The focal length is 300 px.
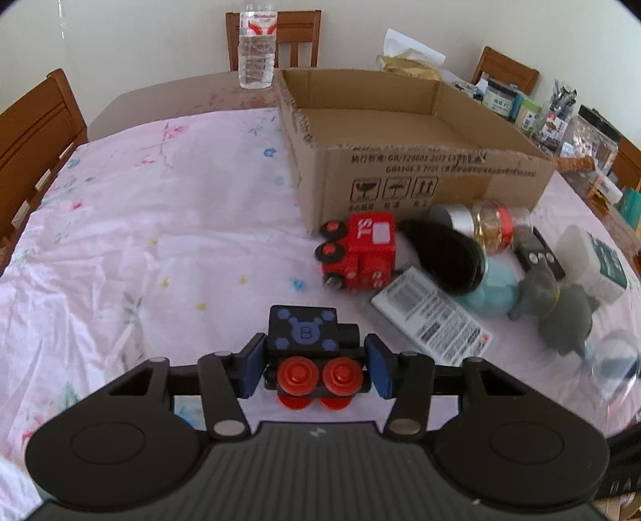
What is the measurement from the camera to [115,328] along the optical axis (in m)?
0.158

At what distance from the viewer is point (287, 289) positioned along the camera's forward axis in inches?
7.61

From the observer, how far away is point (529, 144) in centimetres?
23.8

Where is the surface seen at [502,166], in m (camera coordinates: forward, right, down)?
(0.199, 0.152, -0.084)

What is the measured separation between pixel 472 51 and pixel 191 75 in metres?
1.419

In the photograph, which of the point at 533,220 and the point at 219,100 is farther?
the point at 219,100

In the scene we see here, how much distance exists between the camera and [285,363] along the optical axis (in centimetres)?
12.5

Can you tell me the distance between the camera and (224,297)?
0.184 metres

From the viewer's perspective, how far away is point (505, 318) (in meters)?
0.188

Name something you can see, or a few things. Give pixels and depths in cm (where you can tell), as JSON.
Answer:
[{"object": "red toy train", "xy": [361, 253], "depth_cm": 17.8}, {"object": "black toy train", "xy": [309, 341], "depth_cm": 13.4}, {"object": "open cardboard box", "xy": [421, 176], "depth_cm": 19.5}, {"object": "water bottle", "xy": [259, 48]}]

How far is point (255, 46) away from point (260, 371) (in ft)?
1.646

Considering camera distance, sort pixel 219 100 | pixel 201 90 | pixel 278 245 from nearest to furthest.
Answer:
pixel 278 245 → pixel 219 100 → pixel 201 90

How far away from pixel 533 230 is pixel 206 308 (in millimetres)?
310

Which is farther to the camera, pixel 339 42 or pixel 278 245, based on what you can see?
pixel 339 42

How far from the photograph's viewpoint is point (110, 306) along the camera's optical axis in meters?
0.167

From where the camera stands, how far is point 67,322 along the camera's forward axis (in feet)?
0.505

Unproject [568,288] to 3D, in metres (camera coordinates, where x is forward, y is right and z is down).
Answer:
(0.163, 0.186, 0.014)

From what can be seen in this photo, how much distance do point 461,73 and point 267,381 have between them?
1.782 metres
